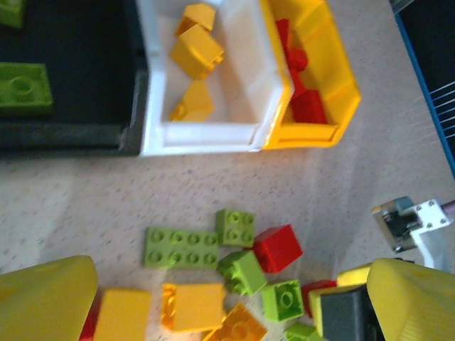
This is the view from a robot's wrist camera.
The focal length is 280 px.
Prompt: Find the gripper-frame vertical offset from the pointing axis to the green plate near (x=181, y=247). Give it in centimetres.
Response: 8.9 cm down

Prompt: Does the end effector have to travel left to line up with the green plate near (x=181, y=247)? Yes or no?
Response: yes

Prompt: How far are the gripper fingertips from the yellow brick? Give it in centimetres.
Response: 12.9 cm

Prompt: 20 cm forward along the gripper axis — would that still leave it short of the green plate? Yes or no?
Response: no

